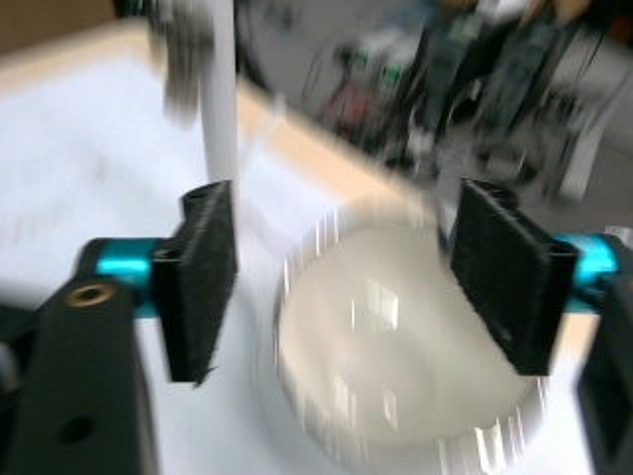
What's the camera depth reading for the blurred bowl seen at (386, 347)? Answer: 22.6 cm or so.
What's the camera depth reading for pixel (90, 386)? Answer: Depth: 5.3 cm.
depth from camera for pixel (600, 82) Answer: I'd estimate 178.2 cm.
